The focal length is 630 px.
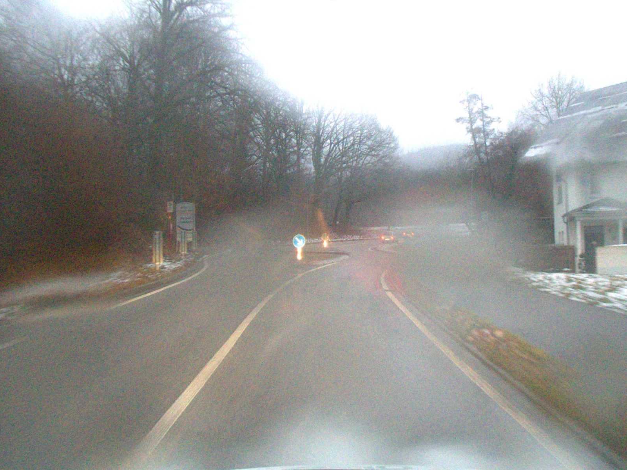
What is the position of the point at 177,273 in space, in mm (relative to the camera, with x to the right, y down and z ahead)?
(-4386, 1186, 20520)

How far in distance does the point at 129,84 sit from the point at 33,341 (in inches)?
842

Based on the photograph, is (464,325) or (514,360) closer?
(514,360)

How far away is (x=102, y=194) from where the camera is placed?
20310mm

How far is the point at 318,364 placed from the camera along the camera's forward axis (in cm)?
757

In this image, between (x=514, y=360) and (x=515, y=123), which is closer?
(x=514, y=360)

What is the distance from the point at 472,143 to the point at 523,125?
18.3 ft

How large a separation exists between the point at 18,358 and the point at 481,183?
55.1 meters

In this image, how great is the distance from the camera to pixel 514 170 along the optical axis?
5994 cm

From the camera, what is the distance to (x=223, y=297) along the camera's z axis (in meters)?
14.8

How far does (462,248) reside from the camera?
157 ft

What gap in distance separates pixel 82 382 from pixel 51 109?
13.5 metres

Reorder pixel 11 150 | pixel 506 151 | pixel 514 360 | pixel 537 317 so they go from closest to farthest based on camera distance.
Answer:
pixel 514 360 → pixel 537 317 → pixel 11 150 → pixel 506 151

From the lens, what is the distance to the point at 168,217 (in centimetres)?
4216

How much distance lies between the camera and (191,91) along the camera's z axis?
30674 millimetres

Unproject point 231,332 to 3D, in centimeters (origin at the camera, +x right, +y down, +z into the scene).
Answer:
(-120, 137, 934)

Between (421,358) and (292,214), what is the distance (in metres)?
22.7

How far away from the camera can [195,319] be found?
438 inches

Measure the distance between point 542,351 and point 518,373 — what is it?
514 millimetres

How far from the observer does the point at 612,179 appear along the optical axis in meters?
35.5

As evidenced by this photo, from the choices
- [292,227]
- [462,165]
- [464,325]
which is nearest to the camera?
[464,325]

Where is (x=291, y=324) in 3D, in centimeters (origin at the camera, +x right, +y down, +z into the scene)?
(-37, 144, 1064)

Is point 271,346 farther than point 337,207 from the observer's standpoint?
No
